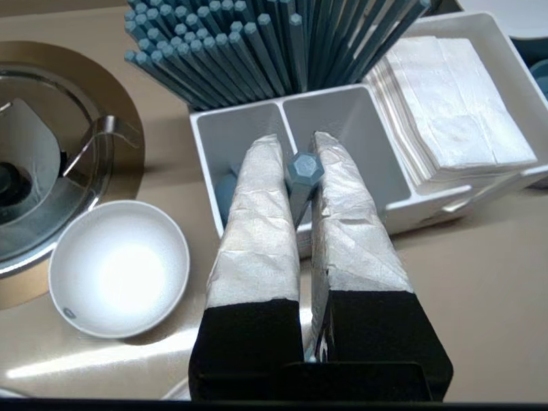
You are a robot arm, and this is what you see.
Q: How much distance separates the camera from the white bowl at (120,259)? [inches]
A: 15.5 in from the camera.
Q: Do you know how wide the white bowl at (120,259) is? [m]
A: I'd say 0.111 m.
